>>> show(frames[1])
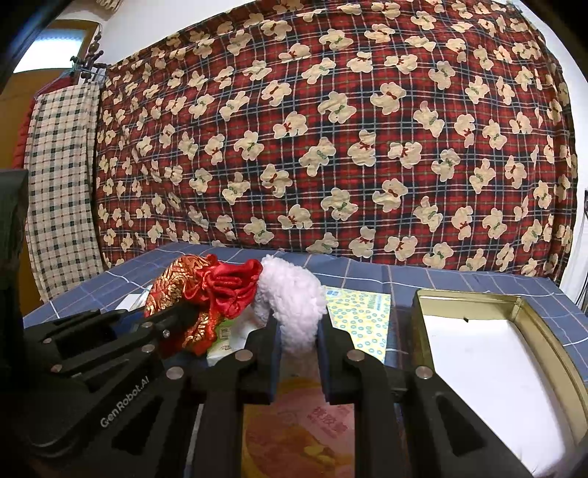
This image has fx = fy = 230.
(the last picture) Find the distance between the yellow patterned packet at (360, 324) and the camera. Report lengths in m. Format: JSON {"value_m": 0.197}
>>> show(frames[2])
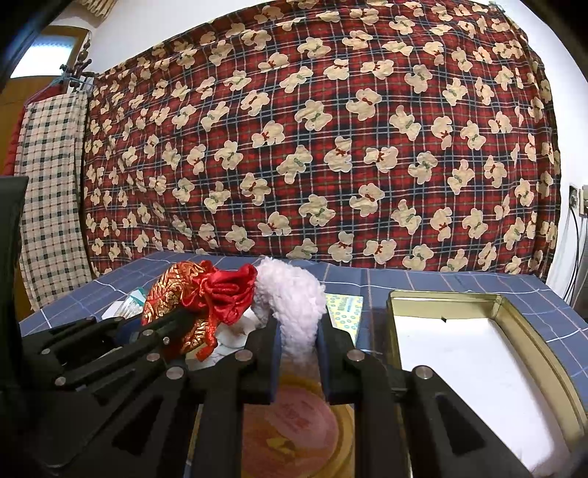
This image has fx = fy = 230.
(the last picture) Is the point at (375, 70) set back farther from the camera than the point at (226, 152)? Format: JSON {"value": false}
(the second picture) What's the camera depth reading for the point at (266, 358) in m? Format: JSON {"value_m": 0.077}
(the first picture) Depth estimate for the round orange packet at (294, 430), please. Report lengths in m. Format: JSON {"value_m": 0.101}
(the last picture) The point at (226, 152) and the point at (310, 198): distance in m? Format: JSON {"value_m": 0.224}
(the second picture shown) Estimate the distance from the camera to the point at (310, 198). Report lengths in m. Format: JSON {"value_m": 0.473}
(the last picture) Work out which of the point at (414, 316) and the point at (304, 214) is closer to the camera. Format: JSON {"value": "point at (414, 316)"}
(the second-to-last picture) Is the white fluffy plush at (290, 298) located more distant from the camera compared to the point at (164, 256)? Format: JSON {"value": false}
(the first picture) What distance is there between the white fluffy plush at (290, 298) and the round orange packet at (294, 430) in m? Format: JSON {"value_m": 0.082}
